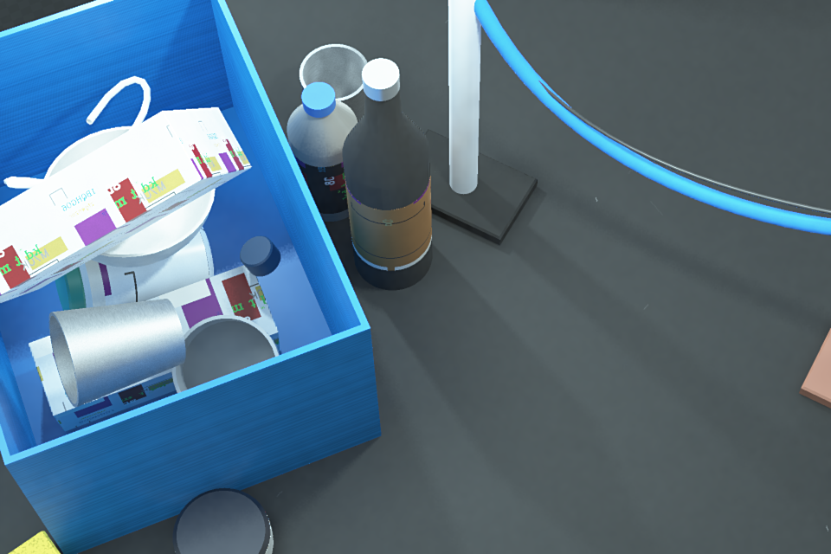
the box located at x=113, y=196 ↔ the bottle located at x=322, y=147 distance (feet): 1
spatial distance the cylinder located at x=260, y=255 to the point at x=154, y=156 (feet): 1
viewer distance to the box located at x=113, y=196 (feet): 4
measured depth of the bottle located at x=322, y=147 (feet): 5
